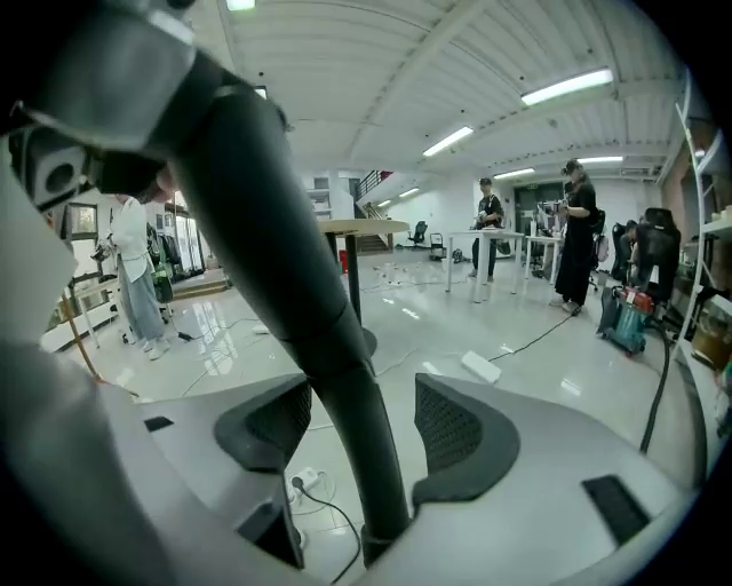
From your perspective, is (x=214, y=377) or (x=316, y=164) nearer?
(x=214, y=377)

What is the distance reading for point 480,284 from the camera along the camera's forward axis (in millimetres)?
1661

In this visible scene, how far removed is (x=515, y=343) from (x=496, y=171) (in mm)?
5661

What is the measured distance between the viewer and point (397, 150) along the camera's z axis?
3457 mm

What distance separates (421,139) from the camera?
9.590ft

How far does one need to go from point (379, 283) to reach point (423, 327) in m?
1.553

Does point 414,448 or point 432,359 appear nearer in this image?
point 414,448

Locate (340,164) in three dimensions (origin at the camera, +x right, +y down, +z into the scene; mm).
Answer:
(-564, -3136, 3761)

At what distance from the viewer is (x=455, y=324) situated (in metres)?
1.319

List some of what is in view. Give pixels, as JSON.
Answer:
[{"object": "hose", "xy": [286, 228]}]

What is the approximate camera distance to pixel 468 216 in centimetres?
451.5

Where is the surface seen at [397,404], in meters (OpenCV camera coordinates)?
(0.154, 0.511, 0.681)

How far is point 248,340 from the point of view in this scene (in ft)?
4.146

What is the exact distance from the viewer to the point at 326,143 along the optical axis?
9.755 feet

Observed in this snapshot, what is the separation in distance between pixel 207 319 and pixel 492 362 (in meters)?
2.767

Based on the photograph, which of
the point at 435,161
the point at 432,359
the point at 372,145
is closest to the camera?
the point at 432,359

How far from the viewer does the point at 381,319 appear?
1.529 m

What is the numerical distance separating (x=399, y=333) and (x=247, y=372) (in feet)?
3.527
